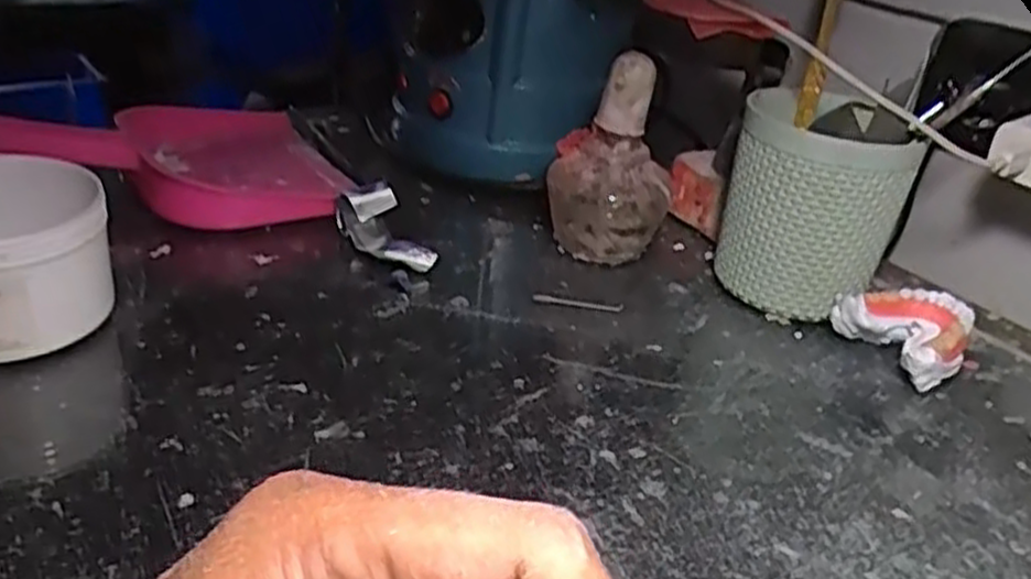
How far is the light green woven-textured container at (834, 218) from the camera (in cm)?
48.3
